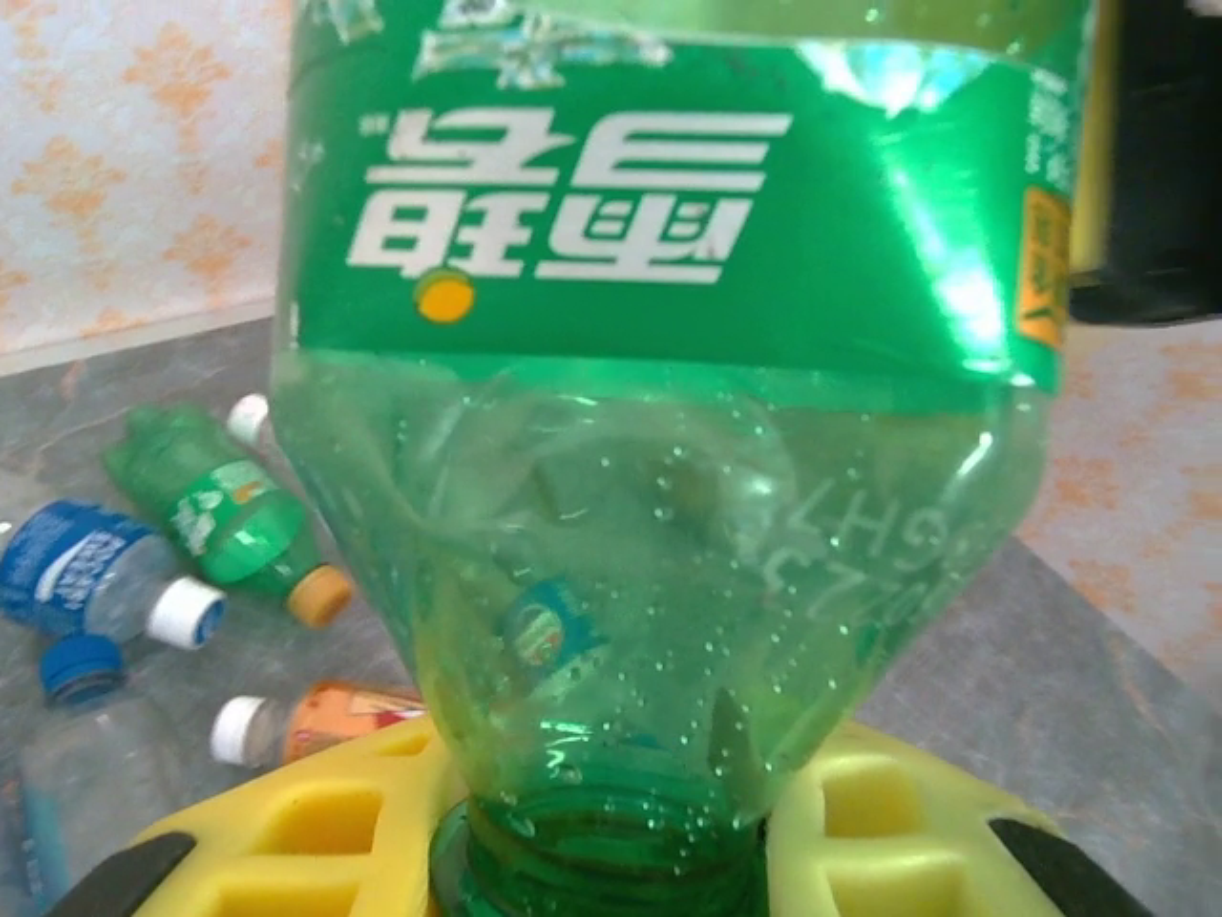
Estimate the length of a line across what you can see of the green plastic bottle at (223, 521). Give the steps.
True size ≈ 5.5 cm
Opposite edges: (191, 555), (270, 475)
Size in the image = √((270 − 191)² + (555 − 475)²) = 112 px
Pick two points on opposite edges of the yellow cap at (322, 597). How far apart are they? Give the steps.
True size ≈ 2.4 cm
Opposite edges: (303, 578), (337, 612)
Size in the image = √((337 − 303)² + (612 − 578)²) = 48 px
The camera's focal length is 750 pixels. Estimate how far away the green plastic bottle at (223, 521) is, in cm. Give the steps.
Depth = focal length × true size ÷ size in the image = 750 × 5.5 ÷ 112 = 36.8 cm
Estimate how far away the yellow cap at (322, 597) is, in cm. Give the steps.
Depth = focal length × true size ÷ size in the image = 750 × 2.4 ÷ 48 = 37.5 cm
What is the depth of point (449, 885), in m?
0.06
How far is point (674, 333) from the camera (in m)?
0.05
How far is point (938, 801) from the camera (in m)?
0.07
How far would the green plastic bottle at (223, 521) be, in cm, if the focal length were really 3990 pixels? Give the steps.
Depth = focal length × true size ÷ size in the image = 3990 × 5.5 ÷ 112 = 195.9 cm
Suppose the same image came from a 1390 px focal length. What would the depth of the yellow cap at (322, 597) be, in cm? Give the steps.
Depth = focal length × true size ÷ size in the image = 1390 × 2.4 ÷ 48 = 69.5 cm
